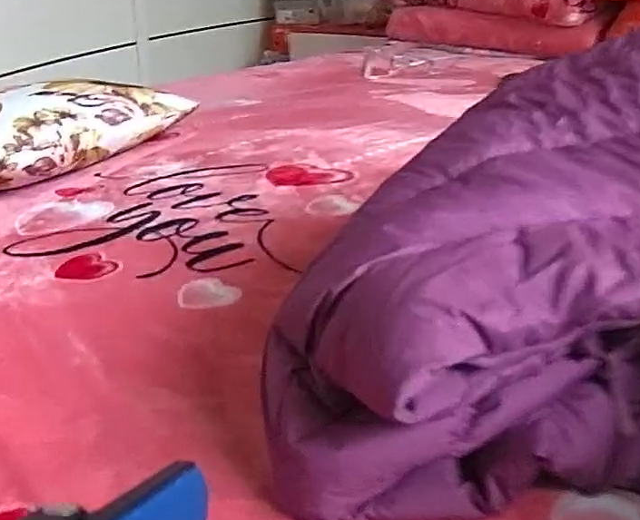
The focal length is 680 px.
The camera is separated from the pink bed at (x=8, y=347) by 0.406 m.
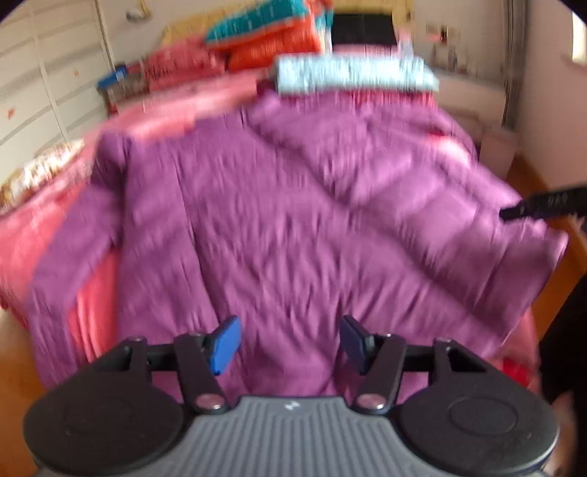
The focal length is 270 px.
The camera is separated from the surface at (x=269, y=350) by 0.195 m.
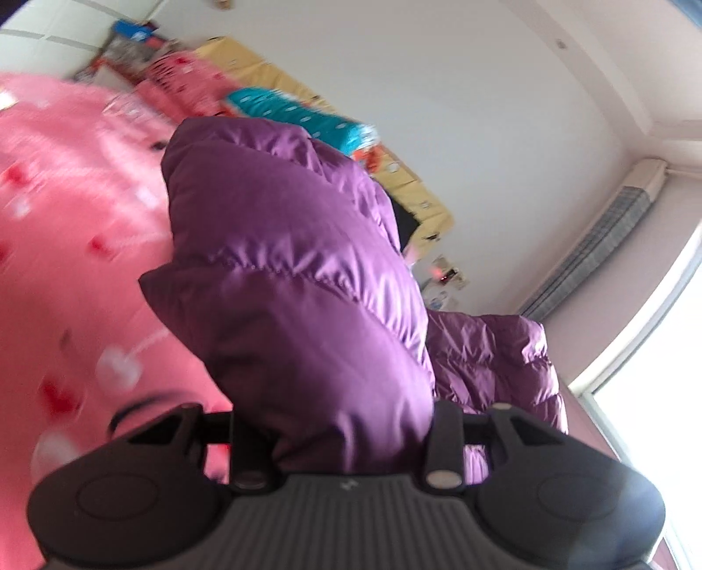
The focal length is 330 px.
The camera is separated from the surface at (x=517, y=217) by 1.748 m.
